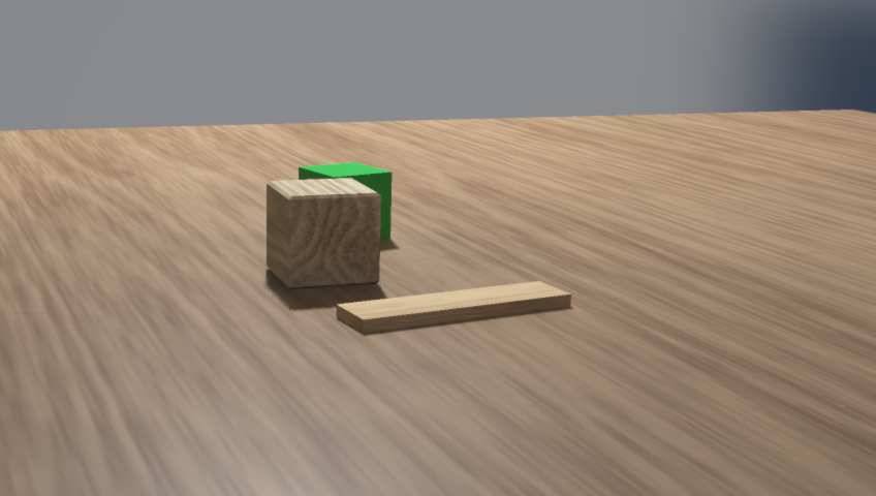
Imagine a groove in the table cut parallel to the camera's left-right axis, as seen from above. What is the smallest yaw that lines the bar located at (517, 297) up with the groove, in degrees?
Roughly 29°.
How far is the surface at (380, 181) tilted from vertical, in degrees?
Roughly 0°.
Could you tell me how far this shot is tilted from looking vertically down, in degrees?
Roughly 77°.
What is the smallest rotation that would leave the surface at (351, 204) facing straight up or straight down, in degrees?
Roughly 90°.
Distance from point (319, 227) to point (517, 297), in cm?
Roughly 9.4 cm.
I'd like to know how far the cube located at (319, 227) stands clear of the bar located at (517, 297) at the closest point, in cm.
Roughly 4.1 cm.
